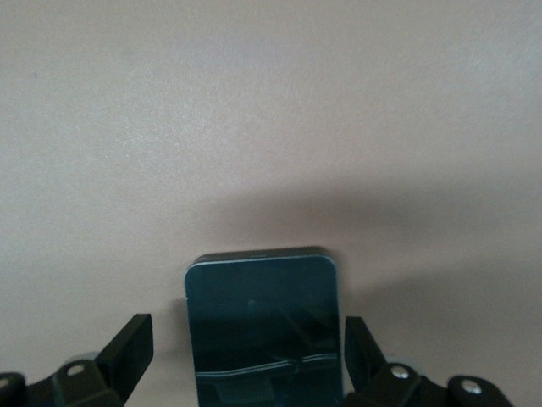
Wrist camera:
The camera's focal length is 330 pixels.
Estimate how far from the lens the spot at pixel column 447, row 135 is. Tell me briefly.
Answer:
Somewhere near 6.3in.
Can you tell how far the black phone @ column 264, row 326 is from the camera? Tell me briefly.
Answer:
Roughly 6.1in.
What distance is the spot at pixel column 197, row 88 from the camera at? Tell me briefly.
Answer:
It's about 6.4in away.
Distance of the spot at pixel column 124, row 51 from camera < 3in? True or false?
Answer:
False
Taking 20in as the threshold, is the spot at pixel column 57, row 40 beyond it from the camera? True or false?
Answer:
False
